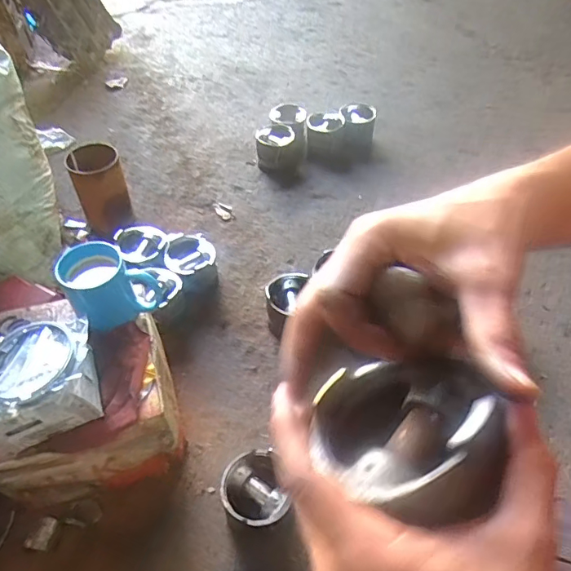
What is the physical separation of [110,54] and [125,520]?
1421 mm

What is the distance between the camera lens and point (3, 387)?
20.15 inches

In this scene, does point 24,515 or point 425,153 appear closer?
point 24,515

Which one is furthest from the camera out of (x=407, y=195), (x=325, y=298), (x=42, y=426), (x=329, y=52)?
(x=329, y=52)

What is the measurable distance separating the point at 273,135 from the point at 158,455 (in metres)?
0.79

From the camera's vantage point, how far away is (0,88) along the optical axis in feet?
2.67

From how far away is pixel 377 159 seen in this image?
120.5cm

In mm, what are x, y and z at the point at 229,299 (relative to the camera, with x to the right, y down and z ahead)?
(-107, 27, 914)

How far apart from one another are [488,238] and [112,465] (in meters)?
0.56

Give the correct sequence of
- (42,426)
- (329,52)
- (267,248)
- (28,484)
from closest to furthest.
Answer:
1. (42,426)
2. (28,484)
3. (267,248)
4. (329,52)

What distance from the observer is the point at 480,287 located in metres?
0.22

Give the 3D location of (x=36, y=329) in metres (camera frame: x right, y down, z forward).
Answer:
(-0.284, 0.051, 0.547)

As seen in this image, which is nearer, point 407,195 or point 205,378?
point 205,378

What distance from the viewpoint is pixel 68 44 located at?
1436 millimetres

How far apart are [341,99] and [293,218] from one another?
563mm

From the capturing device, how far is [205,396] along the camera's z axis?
780mm

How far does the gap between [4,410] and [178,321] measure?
1.200ft

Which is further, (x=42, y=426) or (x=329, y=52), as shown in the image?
(x=329, y=52)

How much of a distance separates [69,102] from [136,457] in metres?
1.04

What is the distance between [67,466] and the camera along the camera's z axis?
579 mm

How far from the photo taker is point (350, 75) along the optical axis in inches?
60.77

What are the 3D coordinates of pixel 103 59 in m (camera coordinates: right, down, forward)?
(-0.573, -0.712, 1.507)

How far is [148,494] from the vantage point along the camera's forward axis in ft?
2.23
